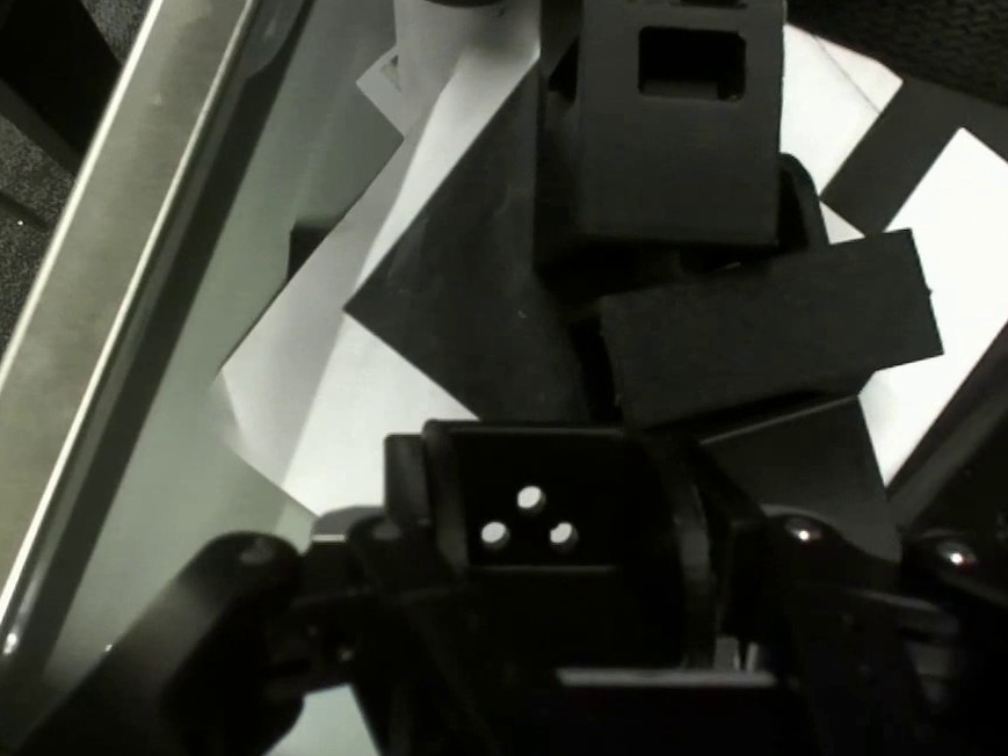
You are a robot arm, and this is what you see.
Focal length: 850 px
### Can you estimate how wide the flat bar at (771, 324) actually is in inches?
1.2

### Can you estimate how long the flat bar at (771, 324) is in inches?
3.0

